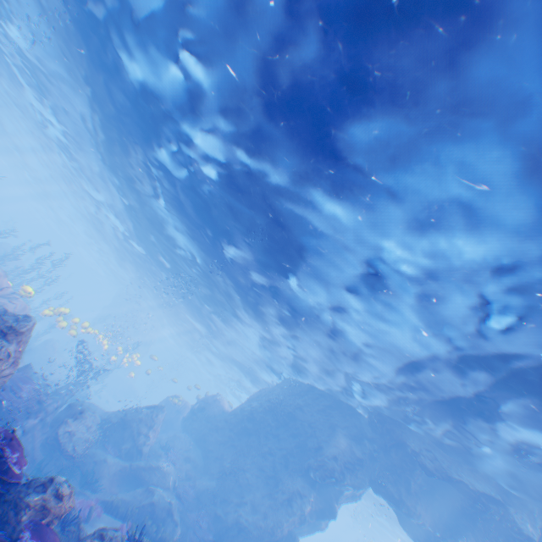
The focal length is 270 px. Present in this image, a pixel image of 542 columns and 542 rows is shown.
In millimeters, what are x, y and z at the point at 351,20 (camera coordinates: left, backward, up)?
(-1644, -5508, 5086)

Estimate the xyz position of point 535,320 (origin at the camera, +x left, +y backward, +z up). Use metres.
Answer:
(-6.69, -6.85, -1.25)

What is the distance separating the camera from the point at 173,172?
1376cm

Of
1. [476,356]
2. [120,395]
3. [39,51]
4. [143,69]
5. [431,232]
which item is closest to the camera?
[431,232]

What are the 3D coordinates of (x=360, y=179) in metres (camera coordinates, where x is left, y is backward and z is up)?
(-2.48, -7.53, 2.53)

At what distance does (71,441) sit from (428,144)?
17.7 meters

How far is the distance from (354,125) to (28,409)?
17511 mm

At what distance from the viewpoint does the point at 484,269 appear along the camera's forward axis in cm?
688

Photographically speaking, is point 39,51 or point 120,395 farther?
point 120,395

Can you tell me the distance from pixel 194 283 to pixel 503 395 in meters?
20.0

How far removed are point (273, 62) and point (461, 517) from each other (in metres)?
21.1

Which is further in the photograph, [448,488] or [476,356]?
[448,488]

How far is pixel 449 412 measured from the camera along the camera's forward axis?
11430 mm

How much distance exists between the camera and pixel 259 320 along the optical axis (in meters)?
18.7

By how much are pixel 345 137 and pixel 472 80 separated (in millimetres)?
2747

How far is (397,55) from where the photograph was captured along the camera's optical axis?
17.7 feet

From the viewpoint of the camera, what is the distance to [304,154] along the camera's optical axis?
817cm

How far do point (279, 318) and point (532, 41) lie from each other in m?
14.2

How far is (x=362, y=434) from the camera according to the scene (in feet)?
54.1

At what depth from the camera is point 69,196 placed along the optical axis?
109 feet

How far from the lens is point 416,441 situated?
13836 millimetres

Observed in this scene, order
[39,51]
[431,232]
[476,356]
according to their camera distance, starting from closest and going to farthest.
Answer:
[431,232]
[476,356]
[39,51]
